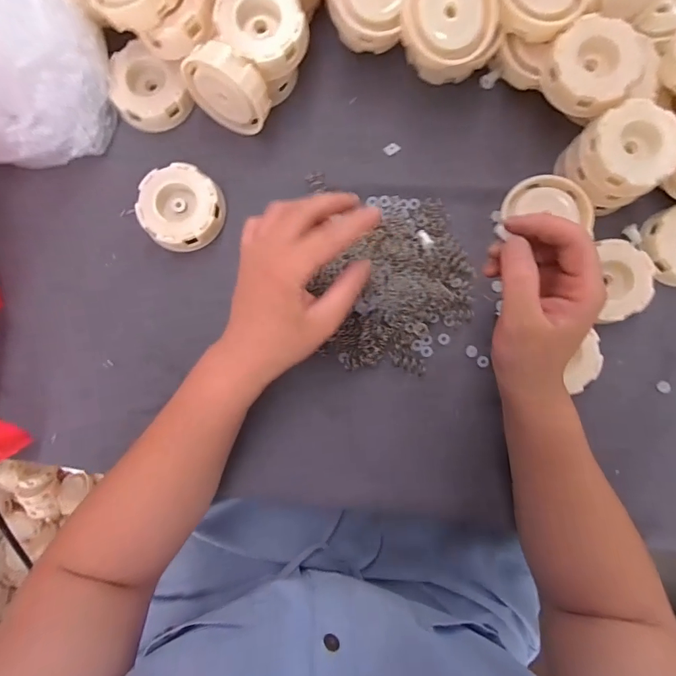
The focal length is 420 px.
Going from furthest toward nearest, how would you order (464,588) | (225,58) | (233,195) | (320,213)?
(464,588)
(233,195)
(225,58)
(320,213)

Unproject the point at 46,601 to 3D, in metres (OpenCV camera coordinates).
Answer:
(-0.178, 0.161, 0.255)

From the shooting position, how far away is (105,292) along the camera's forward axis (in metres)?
0.343

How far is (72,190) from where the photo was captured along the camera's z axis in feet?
1.154

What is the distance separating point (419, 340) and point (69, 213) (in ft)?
1.025

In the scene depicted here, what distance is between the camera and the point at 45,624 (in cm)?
24.8

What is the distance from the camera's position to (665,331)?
1.162 ft

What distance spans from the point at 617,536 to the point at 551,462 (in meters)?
0.067

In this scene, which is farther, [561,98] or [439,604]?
[439,604]

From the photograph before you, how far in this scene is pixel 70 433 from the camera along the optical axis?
336mm

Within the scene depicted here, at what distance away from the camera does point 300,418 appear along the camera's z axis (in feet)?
1.148

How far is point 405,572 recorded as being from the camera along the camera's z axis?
442 mm

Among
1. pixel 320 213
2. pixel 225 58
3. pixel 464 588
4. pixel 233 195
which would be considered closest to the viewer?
pixel 320 213

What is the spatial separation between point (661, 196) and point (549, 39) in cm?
15.8

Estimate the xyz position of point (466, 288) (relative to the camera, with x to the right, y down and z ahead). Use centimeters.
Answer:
(10.8, -4.2, 35.1)

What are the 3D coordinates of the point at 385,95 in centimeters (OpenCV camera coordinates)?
(4.1, -20.9, 36.0)

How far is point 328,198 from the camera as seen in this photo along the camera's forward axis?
0.276 metres

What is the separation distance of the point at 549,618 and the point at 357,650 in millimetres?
155

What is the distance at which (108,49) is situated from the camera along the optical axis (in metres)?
0.334

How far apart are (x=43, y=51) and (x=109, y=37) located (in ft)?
0.187

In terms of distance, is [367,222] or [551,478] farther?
[551,478]

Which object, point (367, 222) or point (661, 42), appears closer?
point (367, 222)

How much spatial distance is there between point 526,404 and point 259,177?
28.1cm
